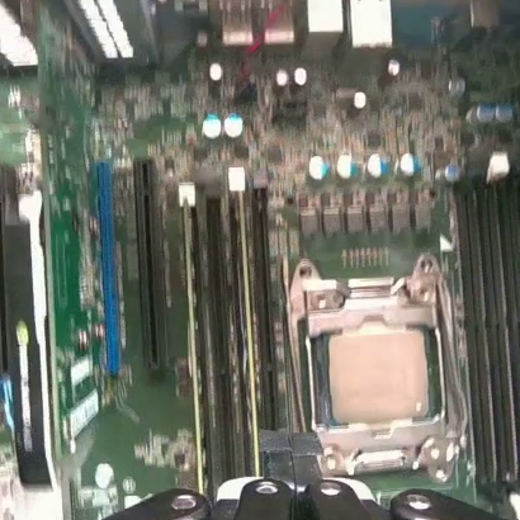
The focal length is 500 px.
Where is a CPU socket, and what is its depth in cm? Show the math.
Location: (373, 338)
Opposite edges: (367, 279), (389, 470)
Span in pixels = sqrt((389 - 367)^2 + (470 - 279)^2) = 192 px
Real span: about 8.4 cm
Distance = focal length * real span / span in pixels = 500 * 8.4 / 192 = 21.9 cm
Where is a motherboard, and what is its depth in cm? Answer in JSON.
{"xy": [133, 279], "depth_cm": 22.0}
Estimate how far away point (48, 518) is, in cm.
20.4
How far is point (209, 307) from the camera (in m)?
0.219
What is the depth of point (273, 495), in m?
0.109
